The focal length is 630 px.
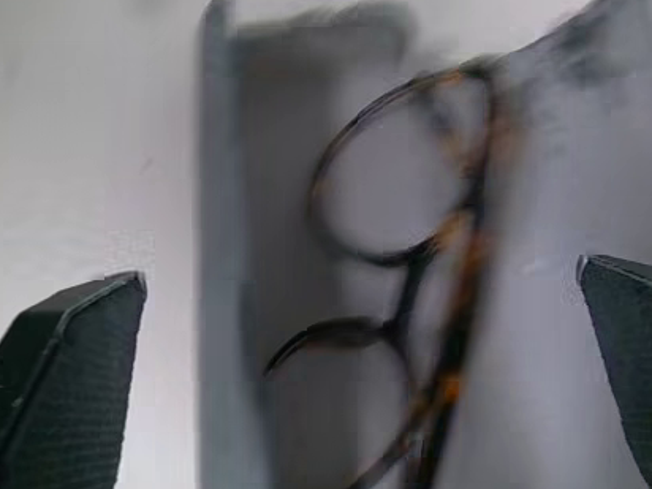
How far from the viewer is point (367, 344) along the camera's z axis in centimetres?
16.8

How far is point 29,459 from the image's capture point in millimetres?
61

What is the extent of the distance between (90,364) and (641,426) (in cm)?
7.3

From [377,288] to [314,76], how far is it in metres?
0.068

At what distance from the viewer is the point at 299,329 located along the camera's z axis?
168mm

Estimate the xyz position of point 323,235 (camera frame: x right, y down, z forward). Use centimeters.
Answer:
(-0.1, -0.3, 17.7)

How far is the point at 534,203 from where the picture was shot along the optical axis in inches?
7.03

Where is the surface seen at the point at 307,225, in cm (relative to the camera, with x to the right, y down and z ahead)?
(-0.5, -0.5, 17.7)

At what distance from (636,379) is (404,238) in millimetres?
95

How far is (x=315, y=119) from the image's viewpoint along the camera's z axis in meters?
0.187

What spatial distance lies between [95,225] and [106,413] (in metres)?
0.109

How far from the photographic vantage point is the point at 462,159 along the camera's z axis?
183mm

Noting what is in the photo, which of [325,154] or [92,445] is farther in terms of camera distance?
[325,154]

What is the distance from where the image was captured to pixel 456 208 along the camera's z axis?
7.04 inches

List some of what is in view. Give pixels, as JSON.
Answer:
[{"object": "glasses", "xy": [409, 348]}, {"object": "case", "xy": [238, 348]}]

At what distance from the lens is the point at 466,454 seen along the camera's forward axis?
160mm

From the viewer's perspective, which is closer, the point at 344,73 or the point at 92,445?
the point at 92,445
